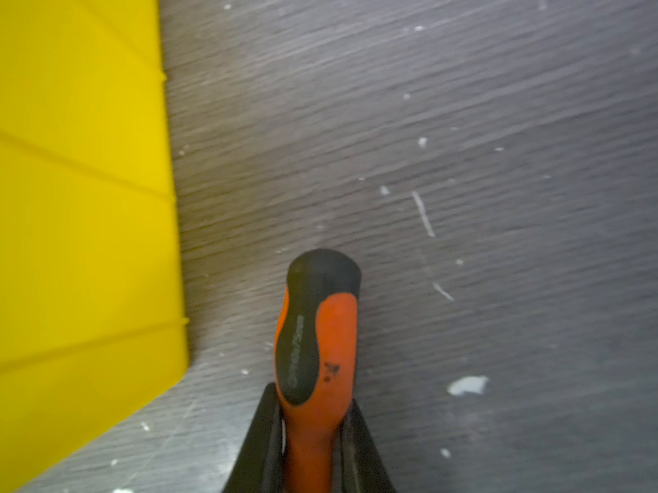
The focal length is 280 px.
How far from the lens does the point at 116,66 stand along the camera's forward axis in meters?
0.086

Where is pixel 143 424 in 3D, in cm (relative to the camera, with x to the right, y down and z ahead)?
(-7.0, 6.3, 10.7)

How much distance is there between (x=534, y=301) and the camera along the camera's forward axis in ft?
0.297

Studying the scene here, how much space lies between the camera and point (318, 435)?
7.2cm

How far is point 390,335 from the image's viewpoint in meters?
0.096

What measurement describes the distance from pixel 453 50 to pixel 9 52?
12.0 cm

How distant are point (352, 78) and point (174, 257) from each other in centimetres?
8.8

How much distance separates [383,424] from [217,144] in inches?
4.42

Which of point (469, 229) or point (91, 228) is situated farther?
point (469, 229)

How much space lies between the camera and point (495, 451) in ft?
0.295

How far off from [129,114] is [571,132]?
0.467ft

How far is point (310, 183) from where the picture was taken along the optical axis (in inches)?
4.04

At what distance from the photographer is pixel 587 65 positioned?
92 millimetres

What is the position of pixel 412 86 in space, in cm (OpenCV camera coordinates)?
(2.9, -5.3, 9.9)

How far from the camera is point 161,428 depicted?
10.6cm

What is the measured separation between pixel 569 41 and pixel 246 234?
0.126m

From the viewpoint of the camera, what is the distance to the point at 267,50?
0.353ft

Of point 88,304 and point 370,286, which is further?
point 370,286

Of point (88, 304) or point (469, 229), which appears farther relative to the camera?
point (469, 229)

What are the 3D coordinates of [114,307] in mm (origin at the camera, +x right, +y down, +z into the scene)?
(-58, 15, 77)

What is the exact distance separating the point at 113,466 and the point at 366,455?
0.351 feet
